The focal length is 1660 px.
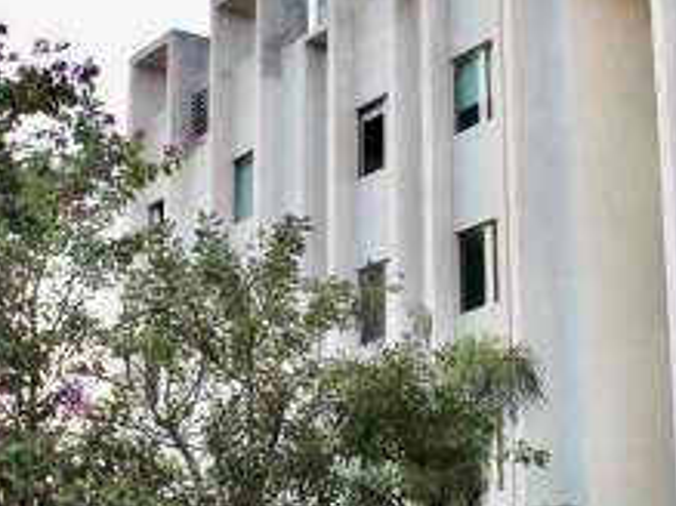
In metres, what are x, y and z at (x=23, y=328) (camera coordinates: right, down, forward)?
(-3.28, 0.79, 17.35)

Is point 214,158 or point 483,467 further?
point 214,158

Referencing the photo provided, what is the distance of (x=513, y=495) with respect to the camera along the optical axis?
24.8 metres

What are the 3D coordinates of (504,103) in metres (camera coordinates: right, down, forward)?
(2.64, -2.37, 26.28)

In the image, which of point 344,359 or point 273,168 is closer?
point 344,359

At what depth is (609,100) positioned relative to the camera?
26.2 metres

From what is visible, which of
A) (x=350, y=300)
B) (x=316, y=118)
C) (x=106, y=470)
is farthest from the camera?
(x=316, y=118)

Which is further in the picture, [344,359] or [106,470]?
[344,359]

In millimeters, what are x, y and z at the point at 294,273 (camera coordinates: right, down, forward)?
(-534, 249, 20568)

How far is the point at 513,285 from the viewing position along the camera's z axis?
25235 mm

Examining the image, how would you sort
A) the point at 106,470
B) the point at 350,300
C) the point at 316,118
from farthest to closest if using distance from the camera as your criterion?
the point at 316,118 → the point at 350,300 → the point at 106,470

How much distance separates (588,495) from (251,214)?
40.0ft

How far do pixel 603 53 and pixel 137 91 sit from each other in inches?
633

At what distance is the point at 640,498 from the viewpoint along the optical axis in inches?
967

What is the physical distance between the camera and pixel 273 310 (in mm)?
20017

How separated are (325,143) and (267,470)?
12.6 metres

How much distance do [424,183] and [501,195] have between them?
217cm

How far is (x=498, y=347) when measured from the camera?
22.1 metres

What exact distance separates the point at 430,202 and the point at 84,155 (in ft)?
49.0

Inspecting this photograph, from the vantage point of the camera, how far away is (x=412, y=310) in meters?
24.8

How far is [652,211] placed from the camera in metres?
26.2

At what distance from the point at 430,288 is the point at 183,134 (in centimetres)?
1032

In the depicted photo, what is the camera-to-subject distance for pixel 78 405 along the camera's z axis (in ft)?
57.4
